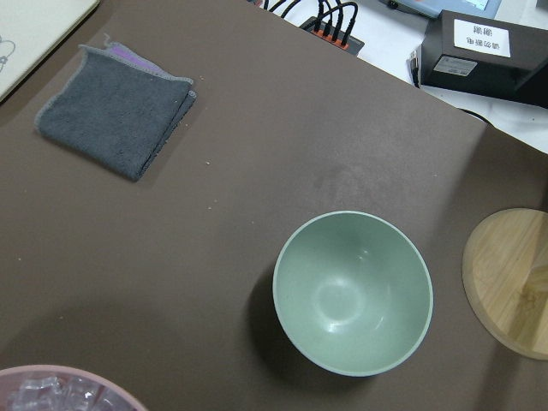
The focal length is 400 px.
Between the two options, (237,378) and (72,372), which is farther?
(237,378)

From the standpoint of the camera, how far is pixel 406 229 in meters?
0.41

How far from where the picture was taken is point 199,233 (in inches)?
15.29

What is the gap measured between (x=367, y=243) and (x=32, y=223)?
31.9 centimetres

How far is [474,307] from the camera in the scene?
15.06 inches

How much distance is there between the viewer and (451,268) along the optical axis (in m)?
0.40

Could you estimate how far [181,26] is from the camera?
0.47m

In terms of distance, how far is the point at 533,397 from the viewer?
36.2 centimetres

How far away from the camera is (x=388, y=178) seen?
1.398 feet

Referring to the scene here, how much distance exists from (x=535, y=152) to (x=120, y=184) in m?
0.46

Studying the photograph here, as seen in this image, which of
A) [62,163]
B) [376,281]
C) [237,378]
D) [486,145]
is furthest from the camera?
[486,145]

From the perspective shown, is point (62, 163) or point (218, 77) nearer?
point (62, 163)

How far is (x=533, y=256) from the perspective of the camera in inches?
15.65

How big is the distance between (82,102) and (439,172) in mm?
389

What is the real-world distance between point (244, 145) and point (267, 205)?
73mm

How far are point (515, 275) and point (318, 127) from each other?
25.0cm

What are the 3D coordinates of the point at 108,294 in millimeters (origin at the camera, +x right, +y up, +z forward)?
(-152, -83, 362)

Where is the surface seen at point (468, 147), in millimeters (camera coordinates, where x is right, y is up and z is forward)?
(219, 64, 448)

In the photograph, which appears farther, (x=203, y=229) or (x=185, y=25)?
(x=185, y=25)

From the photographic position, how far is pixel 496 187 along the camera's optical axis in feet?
1.42

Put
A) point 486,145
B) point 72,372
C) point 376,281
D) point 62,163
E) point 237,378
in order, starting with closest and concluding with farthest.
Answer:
1. point 72,372
2. point 237,378
3. point 376,281
4. point 62,163
5. point 486,145

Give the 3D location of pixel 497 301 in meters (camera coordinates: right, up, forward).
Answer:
(0.213, -0.094, 0.380)

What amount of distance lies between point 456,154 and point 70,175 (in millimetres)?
412
